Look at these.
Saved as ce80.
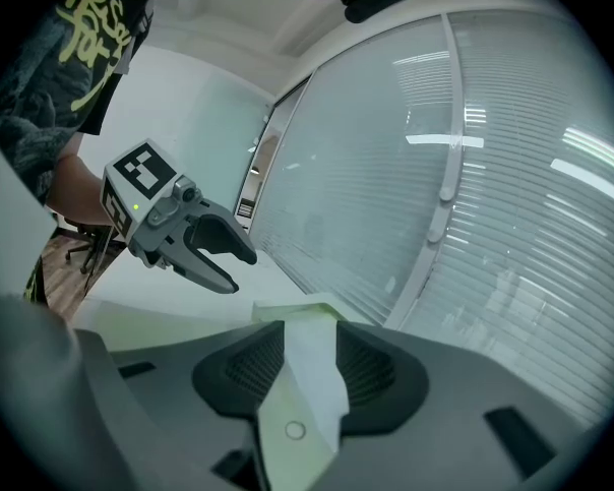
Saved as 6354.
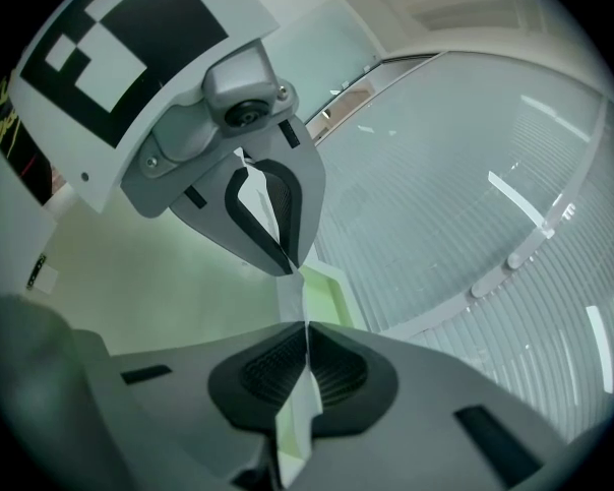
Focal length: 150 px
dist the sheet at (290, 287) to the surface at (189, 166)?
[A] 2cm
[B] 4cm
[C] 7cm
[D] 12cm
[D] 12cm
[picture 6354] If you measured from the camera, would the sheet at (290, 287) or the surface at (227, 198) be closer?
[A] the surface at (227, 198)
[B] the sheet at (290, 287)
[A] the surface at (227, 198)
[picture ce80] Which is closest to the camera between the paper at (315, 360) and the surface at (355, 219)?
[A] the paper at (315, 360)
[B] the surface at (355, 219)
[A] the paper at (315, 360)
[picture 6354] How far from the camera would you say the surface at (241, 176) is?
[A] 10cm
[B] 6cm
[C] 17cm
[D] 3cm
[A] 10cm
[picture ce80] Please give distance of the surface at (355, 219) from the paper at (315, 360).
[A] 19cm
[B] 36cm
[B] 36cm
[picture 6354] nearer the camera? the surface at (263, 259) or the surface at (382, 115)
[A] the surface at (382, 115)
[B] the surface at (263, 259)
[B] the surface at (263, 259)
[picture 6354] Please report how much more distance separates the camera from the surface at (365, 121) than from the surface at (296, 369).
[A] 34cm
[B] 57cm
[B] 57cm
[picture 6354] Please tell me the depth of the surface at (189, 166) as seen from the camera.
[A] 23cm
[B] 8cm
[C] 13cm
[B] 8cm
